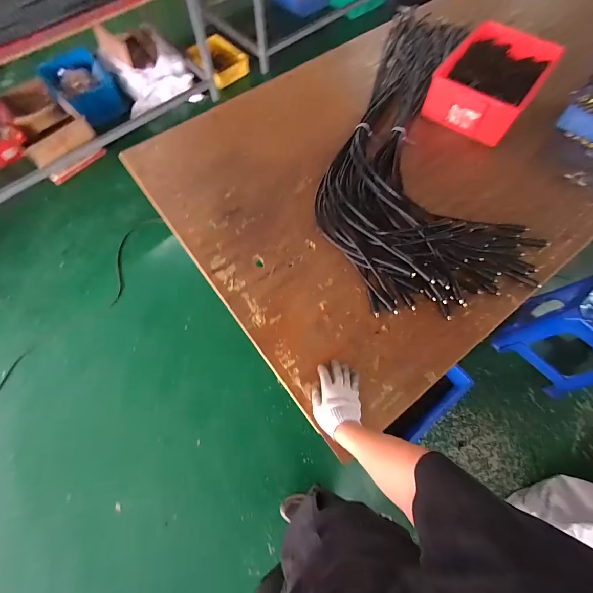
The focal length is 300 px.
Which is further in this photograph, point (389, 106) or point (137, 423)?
point (137, 423)

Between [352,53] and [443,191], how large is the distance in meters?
0.78

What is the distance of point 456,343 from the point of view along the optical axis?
0.80m

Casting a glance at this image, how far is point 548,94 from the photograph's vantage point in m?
1.42

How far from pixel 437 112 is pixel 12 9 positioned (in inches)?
69.76

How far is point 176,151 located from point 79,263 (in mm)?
1095

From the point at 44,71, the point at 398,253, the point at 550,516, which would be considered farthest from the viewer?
the point at 44,71

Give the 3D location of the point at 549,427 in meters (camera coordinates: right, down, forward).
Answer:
(1.111, 0.578, 1.352)

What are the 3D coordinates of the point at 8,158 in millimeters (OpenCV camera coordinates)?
(-1809, -865, 1891)

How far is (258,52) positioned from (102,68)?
1.03 m

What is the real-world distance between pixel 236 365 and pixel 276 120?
109.0 cm

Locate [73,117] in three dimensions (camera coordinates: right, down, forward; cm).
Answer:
(-129.6, -103.9, 174.6)

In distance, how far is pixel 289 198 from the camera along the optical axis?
0.98 m

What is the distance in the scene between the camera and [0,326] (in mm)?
1603

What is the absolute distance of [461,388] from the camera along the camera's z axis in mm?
1388

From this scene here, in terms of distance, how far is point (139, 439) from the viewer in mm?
1416

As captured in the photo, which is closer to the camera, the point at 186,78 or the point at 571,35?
the point at 571,35

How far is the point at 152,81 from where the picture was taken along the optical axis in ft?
6.62

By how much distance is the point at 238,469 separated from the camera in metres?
1.34

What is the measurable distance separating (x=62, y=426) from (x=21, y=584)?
0.57 m

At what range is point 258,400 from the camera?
1444mm

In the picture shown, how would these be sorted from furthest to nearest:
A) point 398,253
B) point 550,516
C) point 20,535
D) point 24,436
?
point 24,436 → point 20,535 → point 550,516 → point 398,253

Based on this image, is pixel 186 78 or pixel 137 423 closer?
pixel 137 423
